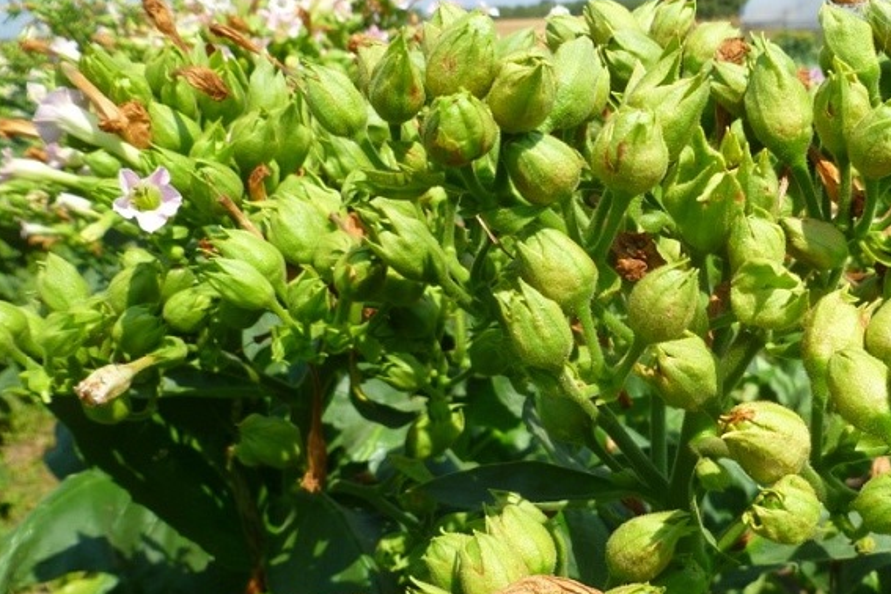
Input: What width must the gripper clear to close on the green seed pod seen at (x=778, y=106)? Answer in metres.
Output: 0.012 m
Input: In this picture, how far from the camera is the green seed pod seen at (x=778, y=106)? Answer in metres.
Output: 0.296 m
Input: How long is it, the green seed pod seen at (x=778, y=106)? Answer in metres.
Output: 0.023 m
